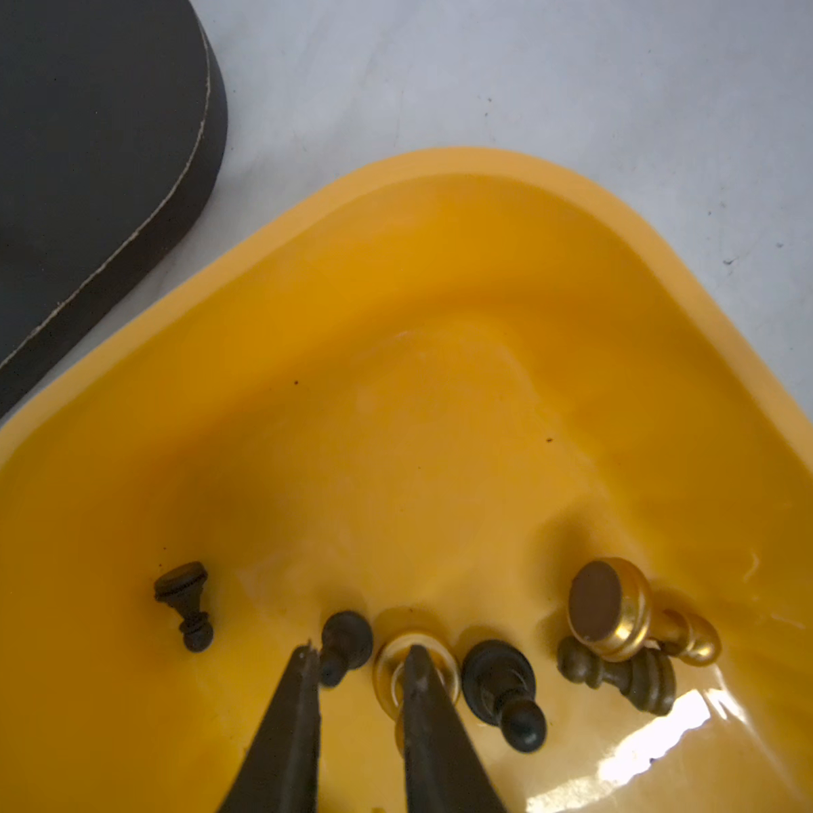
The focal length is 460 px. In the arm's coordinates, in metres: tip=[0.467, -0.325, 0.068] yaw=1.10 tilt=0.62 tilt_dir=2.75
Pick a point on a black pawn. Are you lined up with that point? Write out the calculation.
Black pawn: at (177, 588)
Going straight down, the gripper lands at: (354, 609)
Gap right in the image ≈ -0.051 m
Gap up in the image ≈ 0.006 m
Image right, in the arm's axes = (cos(yaw), sin(yaw)) = (cos(1.10), sin(1.10)) = (0.454, 0.891)
Image up, in the arm's axes = (-sin(yaw), cos(yaw)) = (-0.891, 0.454)
Move = gap right * image right + gap up * image up = -0.051 * (0.454, 0.891) + 0.006 * (-0.891, 0.454) = (-0.029, -0.043) m
New position = tip + move = (0.467, -0.325) + (-0.029, -0.043) = (0.438, -0.368) m
Distance to move = sqrt((-0.029)^2 + (-0.043)^2) = 0.052 m
Lined up (within 0.02 m)? 0.052 >= 0.02, so no
